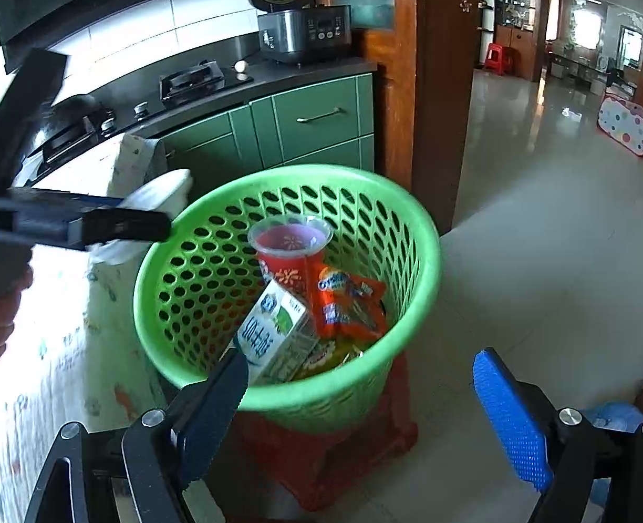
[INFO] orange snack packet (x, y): <346, 303>
